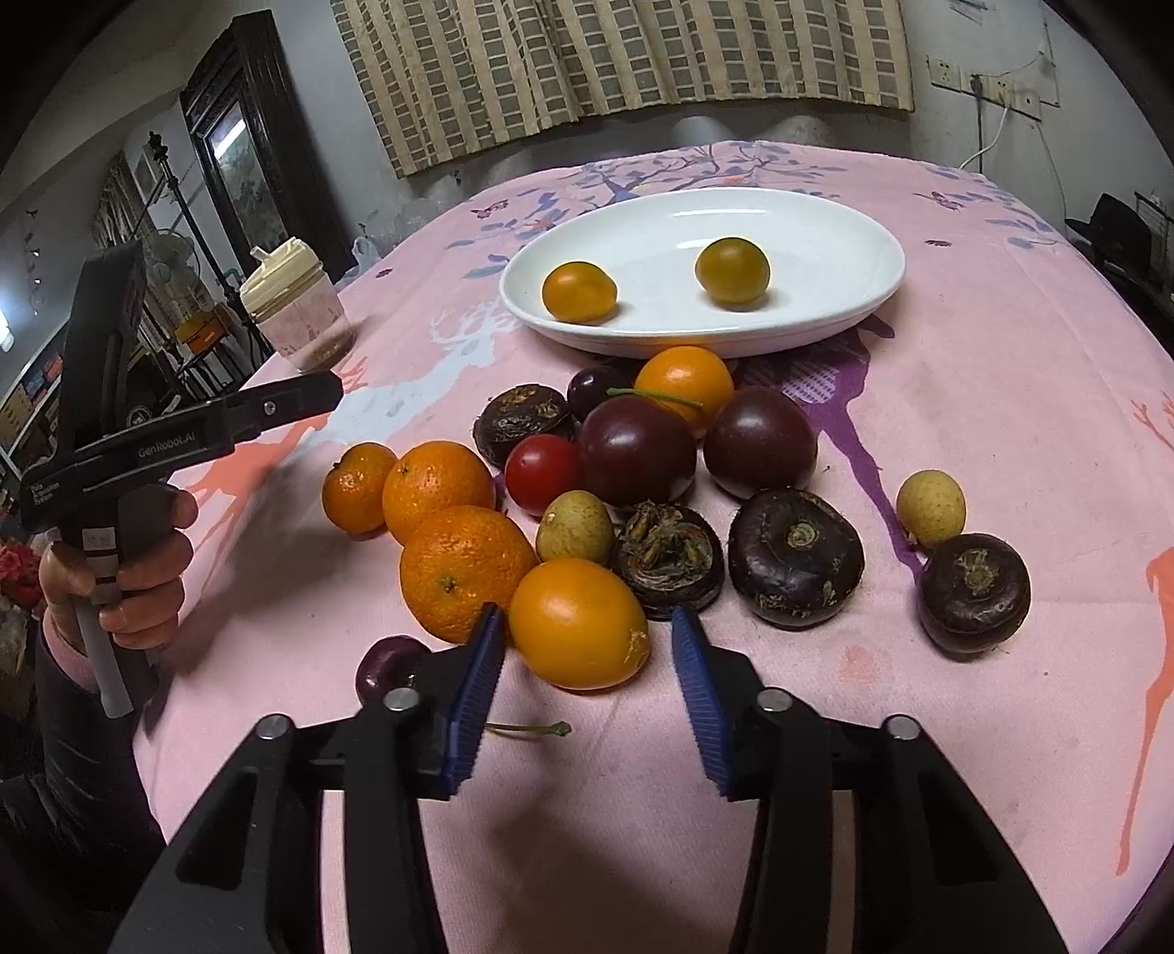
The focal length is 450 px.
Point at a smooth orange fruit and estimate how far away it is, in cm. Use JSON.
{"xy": [577, 624], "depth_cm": 10.9}
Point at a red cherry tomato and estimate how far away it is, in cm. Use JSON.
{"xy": [544, 465], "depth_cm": 15.5}
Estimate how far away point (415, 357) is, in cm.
29.8
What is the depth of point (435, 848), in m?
0.097
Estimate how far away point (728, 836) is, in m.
0.086
